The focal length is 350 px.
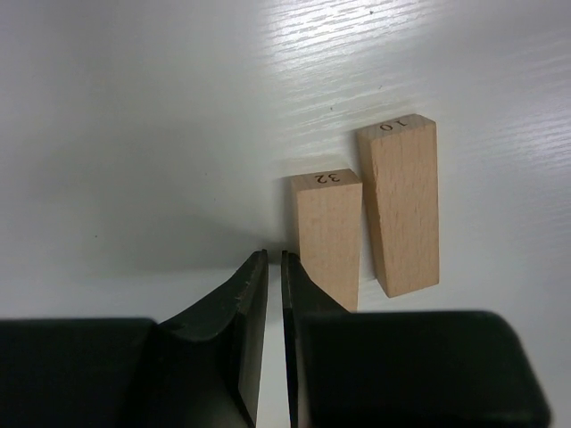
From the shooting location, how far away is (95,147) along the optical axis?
0.393 feet

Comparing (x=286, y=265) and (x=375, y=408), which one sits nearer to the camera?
(x=375, y=408)

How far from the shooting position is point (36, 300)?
14.5 centimetres

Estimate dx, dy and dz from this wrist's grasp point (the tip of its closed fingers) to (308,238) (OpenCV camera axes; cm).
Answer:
(1.4, -0.9, -1.5)

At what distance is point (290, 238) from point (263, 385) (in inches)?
3.78

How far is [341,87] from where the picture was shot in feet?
0.40

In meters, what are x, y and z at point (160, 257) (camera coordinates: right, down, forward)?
(-0.053, 0.018, 0.144)

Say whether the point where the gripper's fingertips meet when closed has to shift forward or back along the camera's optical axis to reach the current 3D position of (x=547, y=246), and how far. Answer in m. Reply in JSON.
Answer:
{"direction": "forward", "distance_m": 0.024}

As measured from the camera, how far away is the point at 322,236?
135 mm

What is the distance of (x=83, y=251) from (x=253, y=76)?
0.311ft

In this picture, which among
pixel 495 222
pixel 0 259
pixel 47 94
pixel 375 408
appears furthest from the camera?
pixel 495 222

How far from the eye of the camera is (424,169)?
0.424 feet

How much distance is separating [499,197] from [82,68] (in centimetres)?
16.9

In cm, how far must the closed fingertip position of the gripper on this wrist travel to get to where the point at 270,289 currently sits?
1.9

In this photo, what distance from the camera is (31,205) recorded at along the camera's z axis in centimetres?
12.6

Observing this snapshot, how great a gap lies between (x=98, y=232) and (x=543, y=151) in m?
0.19

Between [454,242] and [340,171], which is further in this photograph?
[454,242]

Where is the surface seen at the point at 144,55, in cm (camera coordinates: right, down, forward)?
(-4.5, -5.0, 10.9)

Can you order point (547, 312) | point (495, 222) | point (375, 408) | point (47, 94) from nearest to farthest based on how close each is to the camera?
point (375, 408) → point (47, 94) → point (495, 222) → point (547, 312)

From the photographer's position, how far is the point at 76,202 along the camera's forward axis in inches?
5.04

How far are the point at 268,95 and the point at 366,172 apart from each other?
0.152ft

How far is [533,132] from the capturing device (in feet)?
0.47

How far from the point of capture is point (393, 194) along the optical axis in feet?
0.43

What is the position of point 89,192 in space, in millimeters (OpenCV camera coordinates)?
(-73, -8, 127)

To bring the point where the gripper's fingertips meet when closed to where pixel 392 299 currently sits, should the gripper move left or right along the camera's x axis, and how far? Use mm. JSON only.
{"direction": "right", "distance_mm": 58}

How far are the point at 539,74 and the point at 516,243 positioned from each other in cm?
7.9

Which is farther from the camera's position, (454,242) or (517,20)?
(454,242)
